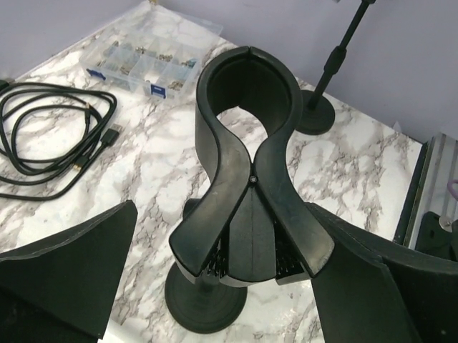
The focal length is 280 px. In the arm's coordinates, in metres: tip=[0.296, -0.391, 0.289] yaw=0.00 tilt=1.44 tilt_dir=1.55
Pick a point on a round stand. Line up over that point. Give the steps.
Round stand: at (205, 306)
Spot straight below the gripper: (218, 210)
Gap right in the image ≈ 0.010 m (measured parallel to the ground, though from here the point appears left of the landing spot)
Gap up in the image ≈ -0.016 m
Image right, in the arm's axes = (cos(yaw), sin(yaw)) = (cos(0.00), sin(0.00)) = (1.000, 0.000)
Image up, in the arm's axes = (-sin(yaw), cos(yaw)) = (0.000, 1.000)
Move = gap right × image right + gap up × image up = 0.010 × (1.000, 0.000) + (-0.016) × (0.000, 1.000) = (0.010, -0.016) m
Target = tip + move = (0.296, -0.391) + (0.010, -0.016) = (0.306, -0.407) m
Distance to move = √(0.010² + (-0.016)²) = 0.019 m
Lined up before the move (within 0.02 m)? 0.019 < 0.02, so yes
